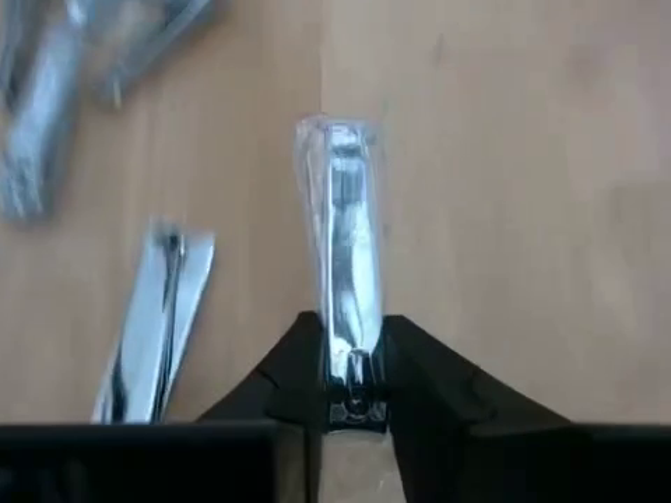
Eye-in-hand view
Prompt: Looking at this photo, is the wrapped silver clipper at (341, 266) or the point at (617, 119) farther from where the picture was taken? Tell me briefly.
Response: The point at (617, 119), it's more distant.

Prompt: If you stretched a string from the wrapped silver clipper at (341, 266) straight to the point at (278, 246), how long would it be? Tell me briefly.
Response: Roughly 5.0 centimetres.

Prompt: Which lies at a shorter distance from the camera: the point at (278, 246) or the point at (186, 426)? Tell me briefly.
Response: The point at (186, 426), it seems.

Prompt: Tell me how far into the scene the point at (611, 400) sits, measured from the camera. Tell me briefly.
Response: 14.7 centimetres or so.

Prompt: quick check: the point at (27, 111) or the point at (565, 20) closer to cam? Tell me briefly.
Response: the point at (27, 111)

Prompt: distance from camera to the point at (172, 229)? Tell me briefly.
Response: About 14.9 centimetres.

Prompt: Judging from the image, how far is the point at (27, 111) from the point at (186, 426)? Tell me briefly.
Response: 16.2 centimetres

